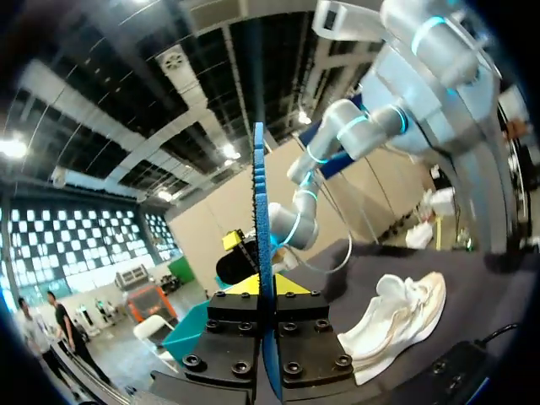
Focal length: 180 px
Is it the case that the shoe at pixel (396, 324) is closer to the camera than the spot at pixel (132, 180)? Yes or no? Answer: Yes.
